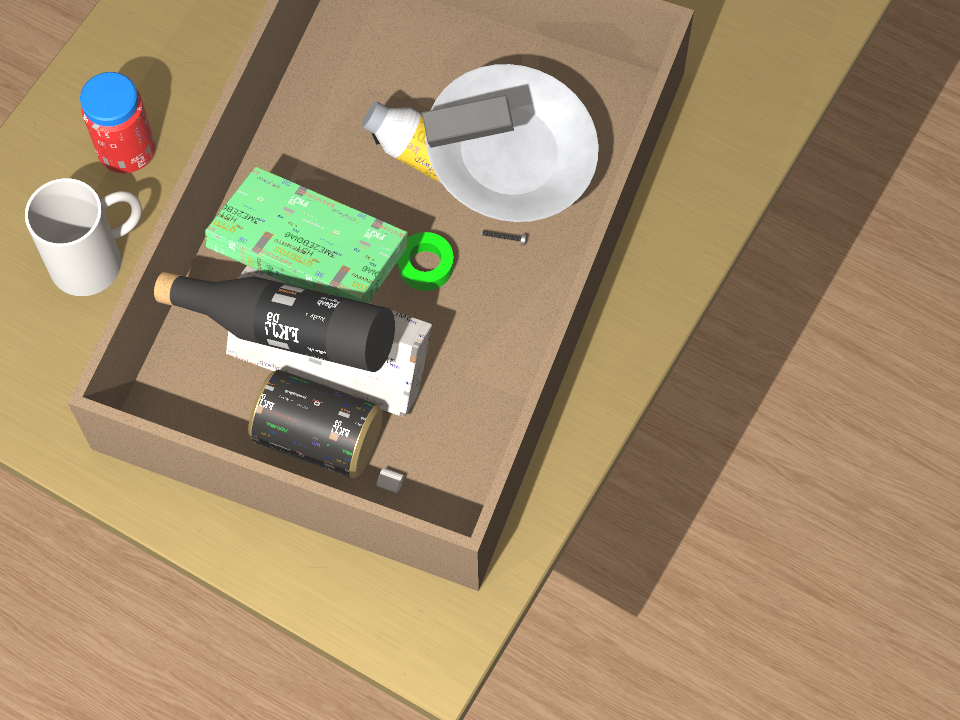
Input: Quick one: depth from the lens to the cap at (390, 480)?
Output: Roughly 1.91 meters from the viewpoint.
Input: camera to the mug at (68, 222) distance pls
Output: It's 2.02 meters away.
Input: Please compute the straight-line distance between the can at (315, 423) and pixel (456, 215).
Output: Best guess: 0.29 meters.
